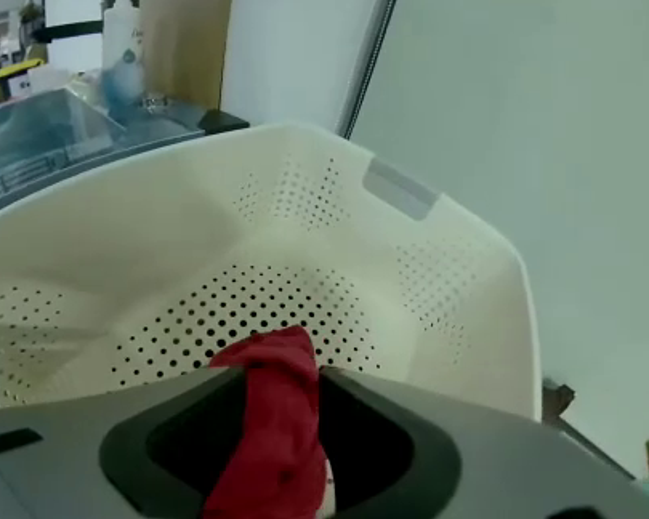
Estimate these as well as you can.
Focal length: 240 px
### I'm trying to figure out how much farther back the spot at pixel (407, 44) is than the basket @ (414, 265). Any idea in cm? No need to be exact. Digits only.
4

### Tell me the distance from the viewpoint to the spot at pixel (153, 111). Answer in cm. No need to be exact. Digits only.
21

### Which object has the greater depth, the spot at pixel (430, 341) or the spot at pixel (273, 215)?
spot at pixel (273, 215)

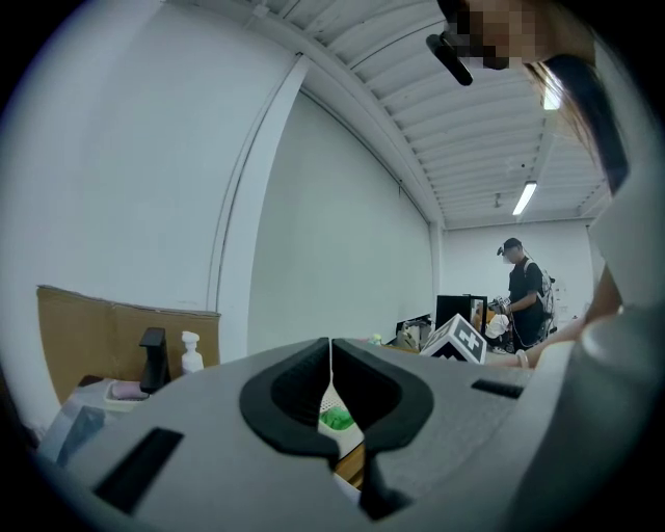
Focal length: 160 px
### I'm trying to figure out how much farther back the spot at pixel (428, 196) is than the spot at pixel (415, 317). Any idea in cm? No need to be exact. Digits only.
35

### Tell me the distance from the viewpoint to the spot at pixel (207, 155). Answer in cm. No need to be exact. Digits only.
38

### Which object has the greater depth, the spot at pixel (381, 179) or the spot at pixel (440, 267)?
spot at pixel (440, 267)

